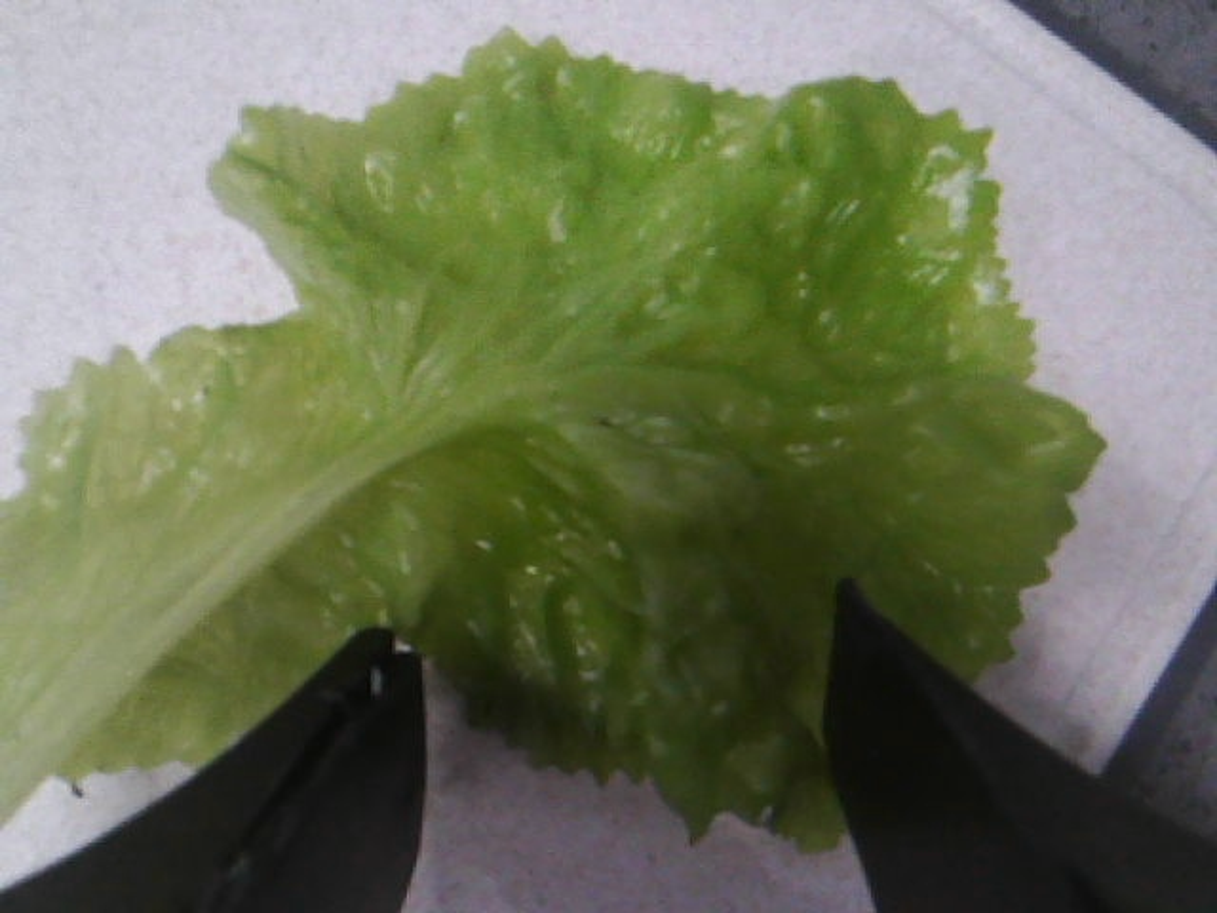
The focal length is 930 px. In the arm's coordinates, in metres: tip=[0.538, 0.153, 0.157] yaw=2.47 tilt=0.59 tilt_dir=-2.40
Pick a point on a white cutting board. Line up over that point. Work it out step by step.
White cutting board: pixel (124, 94)
Spot straight below the gripper: (626, 691)
Offset right in the picture ≈ -0.074 m
Offset up in the picture ≈ 0.090 m
Picture right, in the arm's axes = (cos(yaw), sin(yaw)) = (cos(2.47), sin(2.47)) = (-0.783, 0.622)
Picture up, in the arm's axes = (-sin(yaw), cos(yaw)) = (-0.622, -0.783)
Move = offset right × picture right + offset up × picture up = -0.074 × (-0.783, 0.622) + 0.090 × (-0.622, -0.783) = (0.002, -0.116) m
New position = tip + move = (0.538, 0.153) + (0.002, -0.116) = (0.540, 0.037) m
Distance to move = √(0.002² + (-0.116)²) = 0.116 m
Lined up before the move (within 0.02 m)? 0.116 ≥ 0.02, so no
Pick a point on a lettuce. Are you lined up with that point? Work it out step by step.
Lettuce: pixel (649, 356)
Spot straight below the gripper: (626, 691)
Offset right in the picture ≈ 0.004 m
Offset up in the picture ≈ 0.042 m
Picture right, in the arm's axes = (cos(yaw), sin(yaw)) = (cos(2.47), sin(2.47)) = (-0.783, 0.622)
Picture up, in the arm's axes = (-sin(yaw), cos(yaw)) = (-0.622, -0.783)
Move = offset right × picture right + offset up × picture up = 0.004 × (-0.783, 0.622) + 0.042 × (-0.622, -0.783) = (-0.029, -0.030) m
New position = tip + move = (0.538, 0.153) + (-0.029, -0.030) = (0.509, 0.123) m
Distance to move = √((-0.029)² + (-0.030)²) = 0.042 m
Lined up (within 0.02 m)? 0.042 ≥ 0.02, so no
